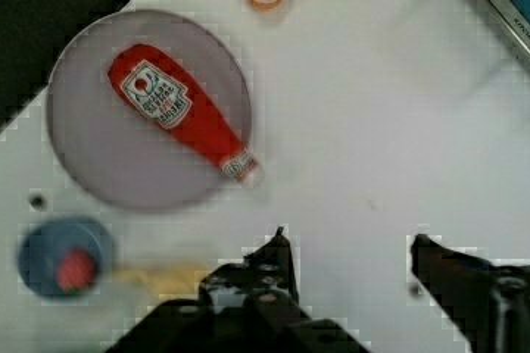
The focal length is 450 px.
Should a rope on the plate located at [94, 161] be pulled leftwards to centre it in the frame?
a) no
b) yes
a)
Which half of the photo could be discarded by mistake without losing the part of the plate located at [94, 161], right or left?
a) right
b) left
a)
